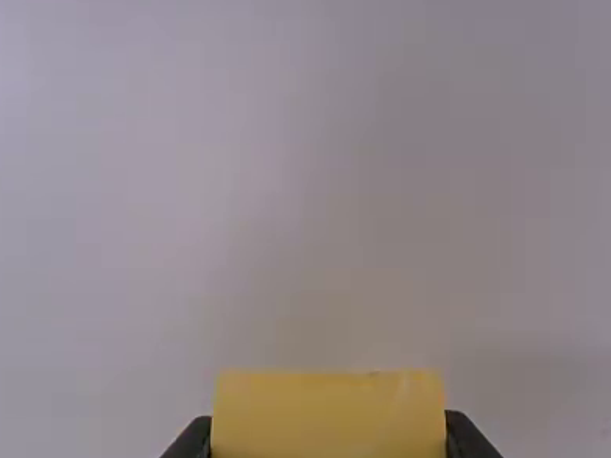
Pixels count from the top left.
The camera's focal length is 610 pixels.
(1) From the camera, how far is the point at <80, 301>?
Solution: Approx. 13.4cm
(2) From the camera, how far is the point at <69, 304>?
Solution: Approx. 13.5cm
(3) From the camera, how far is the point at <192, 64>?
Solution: Approx. 12.4cm
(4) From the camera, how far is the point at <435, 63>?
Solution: Approx. 12.0cm
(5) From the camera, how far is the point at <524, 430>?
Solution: Approx. 13.0cm
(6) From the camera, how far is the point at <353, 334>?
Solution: Approx. 13.0cm
